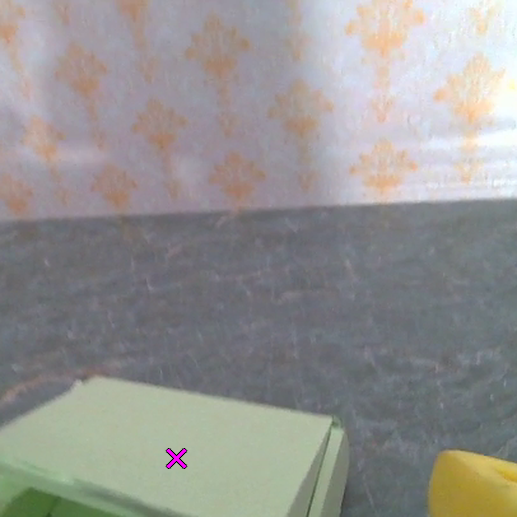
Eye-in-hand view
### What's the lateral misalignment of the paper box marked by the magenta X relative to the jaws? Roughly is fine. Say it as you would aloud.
eight millimetres to the left

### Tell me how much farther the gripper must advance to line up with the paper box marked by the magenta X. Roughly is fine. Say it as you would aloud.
eighty-eight millimetres

